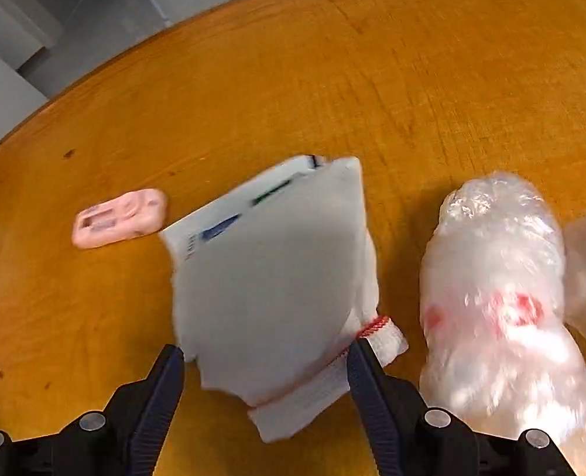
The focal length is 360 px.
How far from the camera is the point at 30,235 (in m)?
0.226

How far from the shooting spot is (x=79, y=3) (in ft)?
6.970

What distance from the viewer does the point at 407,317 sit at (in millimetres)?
125

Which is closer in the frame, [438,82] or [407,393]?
[407,393]

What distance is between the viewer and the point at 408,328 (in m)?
0.123

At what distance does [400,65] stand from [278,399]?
175 millimetres

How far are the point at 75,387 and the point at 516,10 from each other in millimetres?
358

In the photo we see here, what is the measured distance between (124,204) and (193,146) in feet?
0.169

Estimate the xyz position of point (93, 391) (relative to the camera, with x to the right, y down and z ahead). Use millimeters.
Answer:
(-102, 79, 152)

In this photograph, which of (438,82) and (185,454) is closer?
(185,454)

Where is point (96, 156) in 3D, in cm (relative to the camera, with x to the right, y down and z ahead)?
(-14.2, -6.3, 23.1)

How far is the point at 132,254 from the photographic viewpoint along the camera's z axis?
17.9 centimetres

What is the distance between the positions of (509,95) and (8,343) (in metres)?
0.348

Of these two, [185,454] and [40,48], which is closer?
[185,454]

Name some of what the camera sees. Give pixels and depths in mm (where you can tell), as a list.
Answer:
- crumpled clear plastic bag (494, 288)
- orange wooden table (471, 89): 156 mm
- white pouch (278, 288)
- white printed wrapper (219, 223)
- small pink packet (121, 219): 178 mm

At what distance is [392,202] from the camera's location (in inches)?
5.73

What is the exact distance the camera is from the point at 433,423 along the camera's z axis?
6.9 cm

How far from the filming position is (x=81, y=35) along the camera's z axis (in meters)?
1.669
